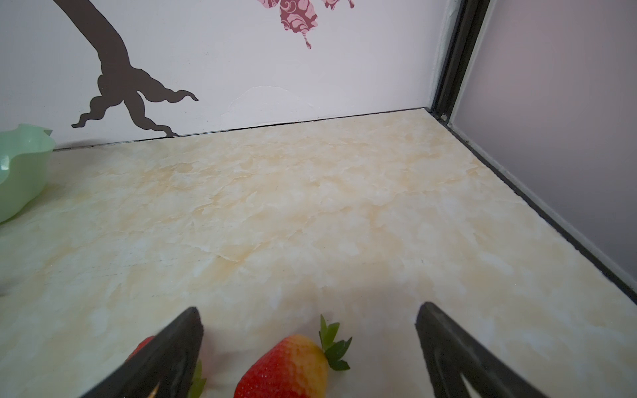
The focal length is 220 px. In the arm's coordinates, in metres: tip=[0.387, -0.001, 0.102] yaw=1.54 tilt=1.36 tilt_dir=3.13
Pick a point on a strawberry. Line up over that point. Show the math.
Strawberry: pixel (288, 373)
Going straight down, the gripper lands at: (316, 368)
Error right in the image: about -0.017 m
Error up in the image: about -0.004 m
Image right, in the arm's axes = (cos(yaw), sin(yaw)) = (cos(1.54), sin(1.54)) = (0.031, 1.000)
Image up, in the arm's axes = (-sin(yaw), cos(yaw)) = (-1.000, 0.031)
Move = error right * image right + error up * image up = -0.017 * (0.031, 1.000) + (-0.004) * (-1.000, 0.031) = (0.003, -0.017) m
New position = tip + move = (0.387, -0.001) + (0.003, -0.017) = (0.390, -0.018) m
Length of the move = sqrt(0.003^2 + (-0.017)^2) = 0.017 m
Lined up before the move (within 0.02 m)? 0.017 < 0.02, so yes
